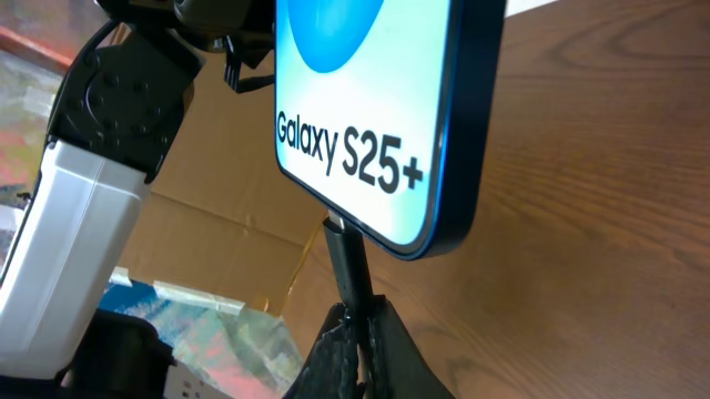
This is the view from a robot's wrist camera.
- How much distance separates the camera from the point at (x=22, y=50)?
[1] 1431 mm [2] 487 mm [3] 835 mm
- [3] 835 mm
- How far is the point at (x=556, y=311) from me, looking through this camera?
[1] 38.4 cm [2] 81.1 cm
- [1] 38.4 cm
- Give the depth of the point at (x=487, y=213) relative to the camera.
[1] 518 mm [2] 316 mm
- [1] 518 mm
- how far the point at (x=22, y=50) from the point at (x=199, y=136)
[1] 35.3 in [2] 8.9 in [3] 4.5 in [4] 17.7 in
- [4] 17.7 in
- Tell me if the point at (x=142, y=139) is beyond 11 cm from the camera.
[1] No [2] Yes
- [2] Yes
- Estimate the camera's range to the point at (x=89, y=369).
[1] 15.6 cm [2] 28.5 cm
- [2] 28.5 cm
